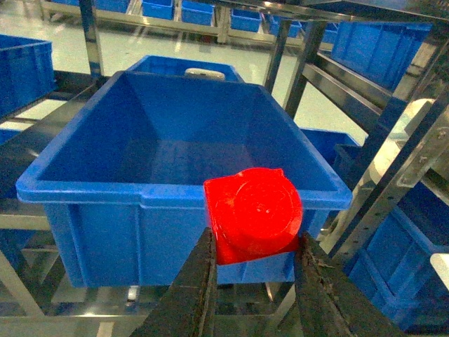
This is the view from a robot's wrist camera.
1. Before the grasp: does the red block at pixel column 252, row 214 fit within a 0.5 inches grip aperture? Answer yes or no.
No.
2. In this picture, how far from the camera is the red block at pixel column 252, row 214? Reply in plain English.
I'd say 3 inches.
